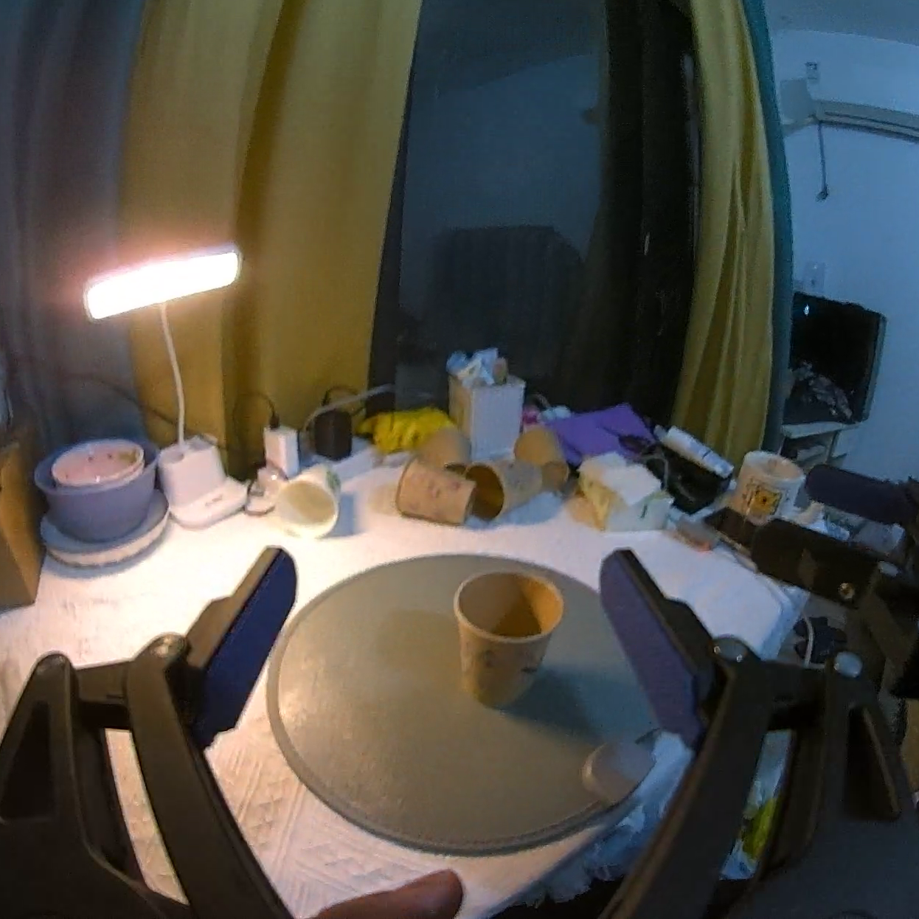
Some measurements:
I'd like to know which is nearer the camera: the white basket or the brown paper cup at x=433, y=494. The brown paper cup
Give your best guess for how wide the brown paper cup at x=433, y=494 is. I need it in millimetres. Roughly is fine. 63 millimeters
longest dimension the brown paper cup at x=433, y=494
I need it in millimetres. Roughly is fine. 89 millimeters
